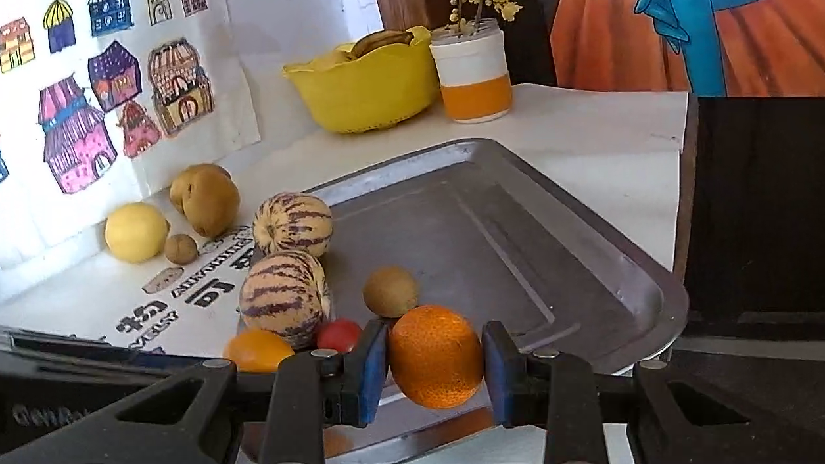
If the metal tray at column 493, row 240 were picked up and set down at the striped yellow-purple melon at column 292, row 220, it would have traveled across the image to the left.
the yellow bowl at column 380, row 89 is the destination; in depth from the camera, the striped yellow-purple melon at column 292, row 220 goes farther
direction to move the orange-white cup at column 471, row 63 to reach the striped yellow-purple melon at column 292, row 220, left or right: left
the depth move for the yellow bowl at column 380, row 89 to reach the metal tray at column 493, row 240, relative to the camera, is closer
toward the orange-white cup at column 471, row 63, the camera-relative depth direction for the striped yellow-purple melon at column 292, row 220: farther
